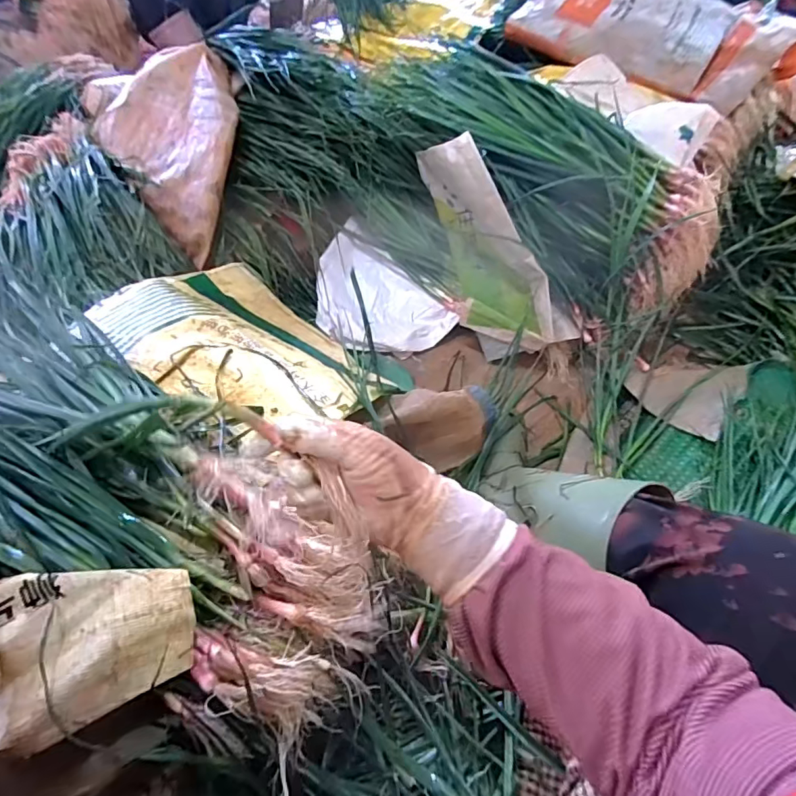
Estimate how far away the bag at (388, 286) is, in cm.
96.5
